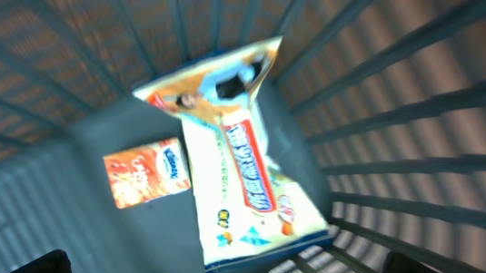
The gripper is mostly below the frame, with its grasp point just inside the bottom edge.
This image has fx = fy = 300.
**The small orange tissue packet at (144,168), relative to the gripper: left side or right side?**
left

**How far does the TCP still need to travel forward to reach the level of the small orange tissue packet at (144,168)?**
7.3in

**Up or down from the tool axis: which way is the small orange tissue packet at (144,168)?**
down

